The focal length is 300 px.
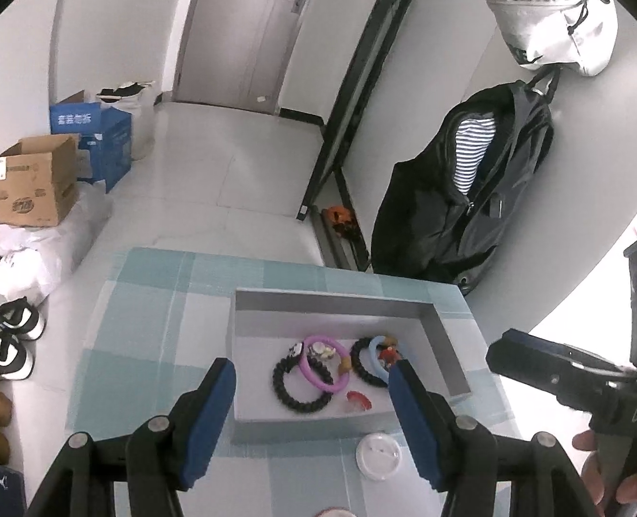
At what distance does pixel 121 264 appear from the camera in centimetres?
24.9

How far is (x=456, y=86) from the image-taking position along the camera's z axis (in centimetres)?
65.2

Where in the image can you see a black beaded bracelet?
(296, 392)

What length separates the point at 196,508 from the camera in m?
0.127

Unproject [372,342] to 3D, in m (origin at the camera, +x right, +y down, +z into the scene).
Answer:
(0.049, 0.074, 0.254)

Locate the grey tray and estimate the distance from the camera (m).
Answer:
(447,349), 0.229 m

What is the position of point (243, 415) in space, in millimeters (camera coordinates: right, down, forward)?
(-55, 114, 189)

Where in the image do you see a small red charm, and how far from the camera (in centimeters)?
(358, 399), 21.2 centimeters

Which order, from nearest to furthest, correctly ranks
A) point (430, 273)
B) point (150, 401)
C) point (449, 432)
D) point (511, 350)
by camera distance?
1. point (449, 432)
2. point (511, 350)
3. point (150, 401)
4. point (430, 273)

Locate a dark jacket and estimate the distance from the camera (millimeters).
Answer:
(418,214), 459 millimeters

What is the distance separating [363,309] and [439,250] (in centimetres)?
27.9

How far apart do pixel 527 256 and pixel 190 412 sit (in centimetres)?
51.0

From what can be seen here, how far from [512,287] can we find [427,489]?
373 millimetres

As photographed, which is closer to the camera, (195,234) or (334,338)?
(334,338)

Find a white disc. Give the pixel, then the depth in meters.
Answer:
(378, 455), 0.192 meters

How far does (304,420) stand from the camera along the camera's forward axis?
5.73 inches

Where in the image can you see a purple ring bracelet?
(327, 364)

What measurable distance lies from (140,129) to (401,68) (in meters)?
1.125

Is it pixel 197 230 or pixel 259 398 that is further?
pixel 197 230

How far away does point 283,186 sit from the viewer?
130.7cm

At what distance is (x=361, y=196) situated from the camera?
3.984 ft

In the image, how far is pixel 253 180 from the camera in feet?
4.188

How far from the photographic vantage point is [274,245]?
99.3 cm
